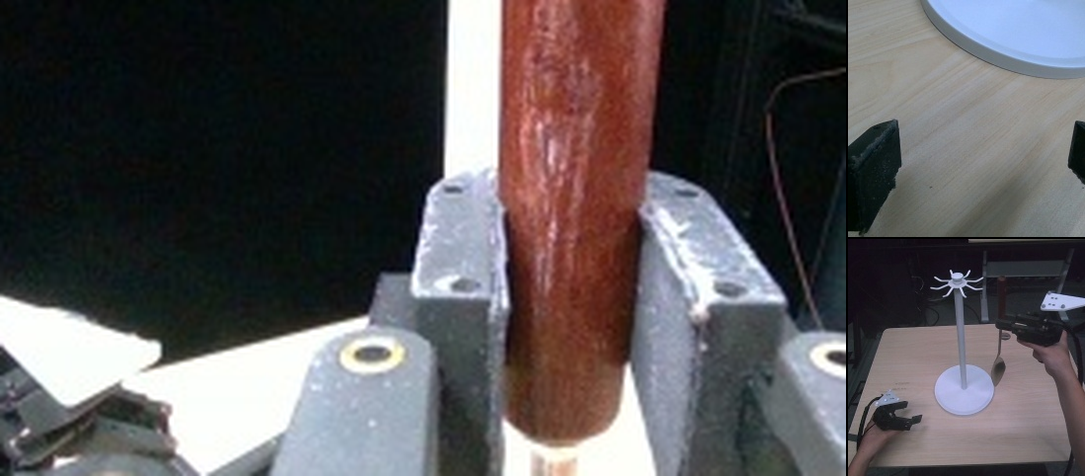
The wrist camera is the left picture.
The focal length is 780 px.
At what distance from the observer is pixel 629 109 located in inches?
3.38

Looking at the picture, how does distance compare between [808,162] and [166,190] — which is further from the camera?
[808,162]

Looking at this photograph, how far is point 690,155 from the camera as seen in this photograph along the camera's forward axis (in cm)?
153.5

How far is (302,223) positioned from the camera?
1206mm

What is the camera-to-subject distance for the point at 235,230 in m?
1.165

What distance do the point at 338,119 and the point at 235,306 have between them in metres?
0.325

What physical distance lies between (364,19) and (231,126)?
0.240 metres

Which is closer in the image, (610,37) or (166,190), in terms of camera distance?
(610,37)

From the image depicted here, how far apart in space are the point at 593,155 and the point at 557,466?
1.93 inches

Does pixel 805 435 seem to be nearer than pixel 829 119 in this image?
Yes

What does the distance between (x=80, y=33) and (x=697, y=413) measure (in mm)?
1036

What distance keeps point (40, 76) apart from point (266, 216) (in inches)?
13.82

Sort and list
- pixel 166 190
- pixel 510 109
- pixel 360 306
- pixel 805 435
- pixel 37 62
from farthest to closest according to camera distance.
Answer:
1. pixel 360 306
2. pixel 166 190
3. pixel 37 62
4. pixel 510 109
5. pixel 805 435

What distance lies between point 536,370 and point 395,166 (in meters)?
1.137

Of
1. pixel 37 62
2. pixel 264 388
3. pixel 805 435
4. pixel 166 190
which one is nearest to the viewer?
pixel 805 435

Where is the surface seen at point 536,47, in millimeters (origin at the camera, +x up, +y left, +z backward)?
(21, -13, -84)

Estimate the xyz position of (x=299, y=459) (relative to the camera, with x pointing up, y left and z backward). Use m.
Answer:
(-0.016, 0.009, -0.060)

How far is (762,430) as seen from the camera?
7.4 cm

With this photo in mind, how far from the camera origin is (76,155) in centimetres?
103.5

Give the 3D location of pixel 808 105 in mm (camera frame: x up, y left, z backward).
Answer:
(247, -723, -1389)

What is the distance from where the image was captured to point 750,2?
133.5 centimetres

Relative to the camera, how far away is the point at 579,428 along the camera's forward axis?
10.7 centimetres

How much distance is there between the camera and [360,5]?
1093 mm
